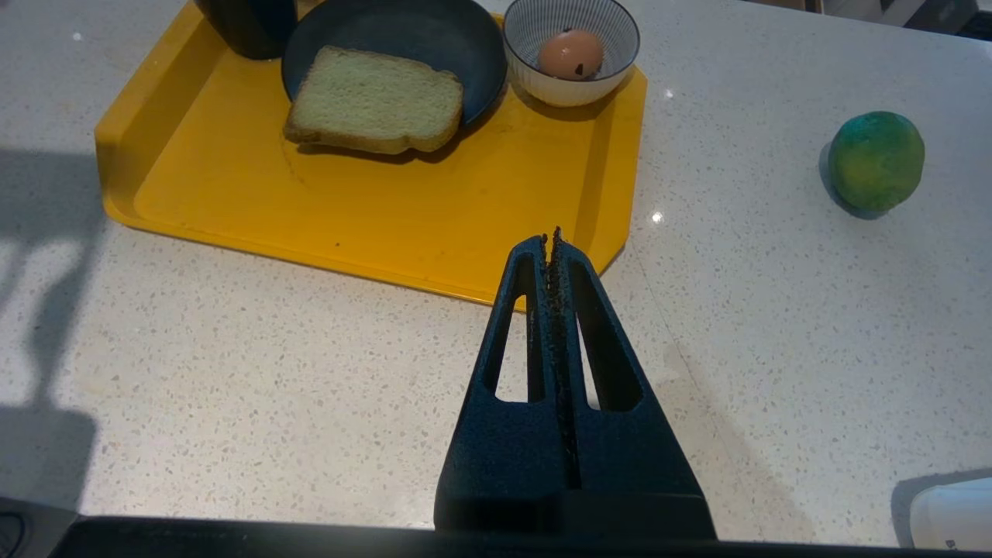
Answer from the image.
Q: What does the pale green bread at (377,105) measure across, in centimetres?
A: 13.6 centimetres
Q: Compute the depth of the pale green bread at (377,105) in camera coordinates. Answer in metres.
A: 0.406 metres
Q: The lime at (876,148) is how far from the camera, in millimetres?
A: 378 millimetres
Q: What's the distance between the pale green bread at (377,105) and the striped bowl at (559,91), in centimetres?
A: 15.0 centimetres
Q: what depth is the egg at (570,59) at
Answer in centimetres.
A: 42.6 centimetres
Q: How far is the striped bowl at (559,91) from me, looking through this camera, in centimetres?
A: 40.1 centimetres
